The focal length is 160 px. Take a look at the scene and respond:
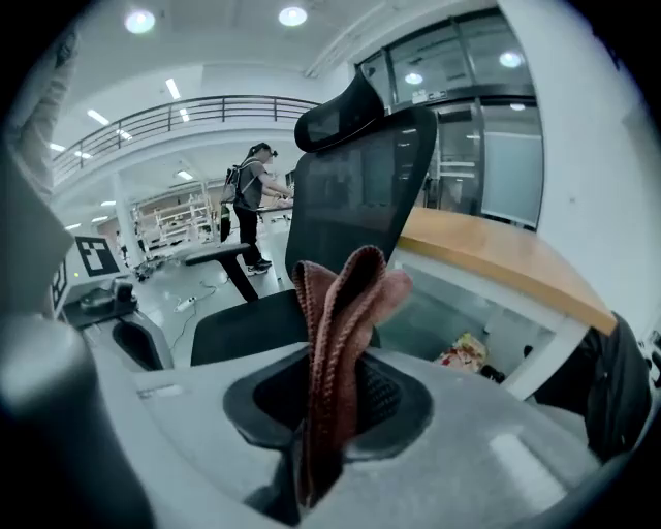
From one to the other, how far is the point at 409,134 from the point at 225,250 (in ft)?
2.004

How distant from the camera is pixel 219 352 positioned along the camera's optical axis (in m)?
0.374

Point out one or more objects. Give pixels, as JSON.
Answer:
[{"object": "folded reddish cloth", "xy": [346, 309]}]

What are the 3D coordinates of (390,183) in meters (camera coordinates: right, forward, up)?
(0.106, 0.253, 0.151)

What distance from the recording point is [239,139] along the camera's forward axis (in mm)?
2517

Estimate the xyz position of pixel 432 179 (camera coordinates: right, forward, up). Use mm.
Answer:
(1695, 2181, 1486)

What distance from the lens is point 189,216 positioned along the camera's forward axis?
9.210 feet

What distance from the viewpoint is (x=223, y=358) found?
0.360m

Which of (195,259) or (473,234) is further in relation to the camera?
(195,259)

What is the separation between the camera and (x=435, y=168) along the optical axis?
207.1cm

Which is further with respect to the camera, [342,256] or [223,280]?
[223,280]

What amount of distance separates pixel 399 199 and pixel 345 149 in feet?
0.686

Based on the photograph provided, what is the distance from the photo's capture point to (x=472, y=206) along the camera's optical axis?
1.808 metres

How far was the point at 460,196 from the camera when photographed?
191.6 cm

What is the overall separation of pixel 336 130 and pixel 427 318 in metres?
1.239

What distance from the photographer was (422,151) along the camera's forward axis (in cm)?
19.2

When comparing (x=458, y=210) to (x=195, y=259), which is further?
(x=458, y=210)

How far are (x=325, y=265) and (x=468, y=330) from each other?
118.7cm
